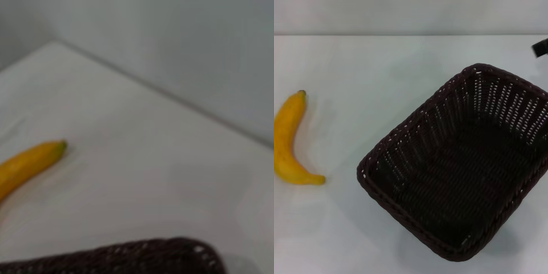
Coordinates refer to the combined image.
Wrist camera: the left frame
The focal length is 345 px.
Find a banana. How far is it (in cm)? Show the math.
Pixel: (26, 165)
Edges: (17, 154), (34, 176)
Apparent size = sqrt((34 - 17)**2 + (176 - 154)**2) = 28 px
Physical size ~ 3.8 cm
Depth = focal length * physical size / apparent size = 345 * 3.8 / 28 = 46.8 cm
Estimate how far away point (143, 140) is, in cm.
50.3
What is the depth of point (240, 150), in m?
0.461
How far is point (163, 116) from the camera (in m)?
0.530
